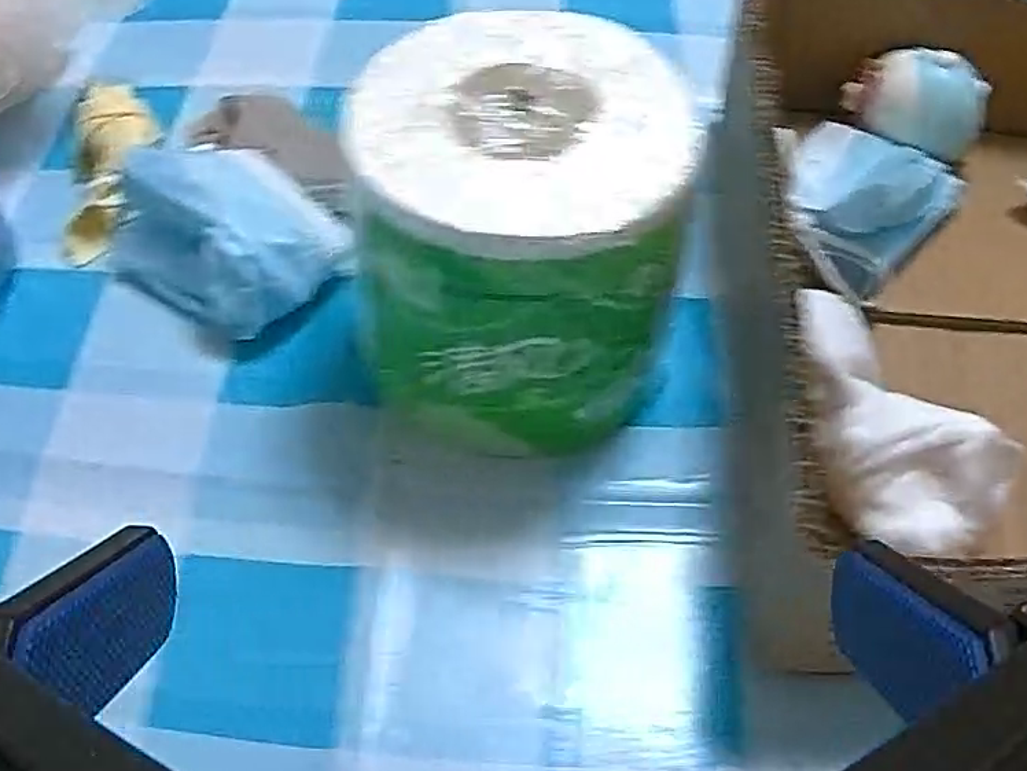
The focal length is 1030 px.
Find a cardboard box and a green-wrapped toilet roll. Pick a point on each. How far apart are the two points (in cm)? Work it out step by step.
Cardboard box: pixel (1024, 11), depth: about 36.4 cm
Green-wrapped toilet roll: pixel (523, 245), depth: about 24.1 cm
Difference in the image plane: about 22.9 cm
Depth difference = 36.4 - 24.1 = 12.3 cm
Total distance = sqrt(difference in the image plane^2 + depth difference^2) = sqrt(22.9^2 + 12.3^2) = 26.0 cm
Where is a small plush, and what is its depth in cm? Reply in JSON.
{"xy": [928, 87], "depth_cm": 35.8}
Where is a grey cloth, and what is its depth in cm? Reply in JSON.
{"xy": [269, 135], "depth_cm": 37.0}
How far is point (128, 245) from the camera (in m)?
0.36
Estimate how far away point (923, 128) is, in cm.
36.2
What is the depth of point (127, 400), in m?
0.32
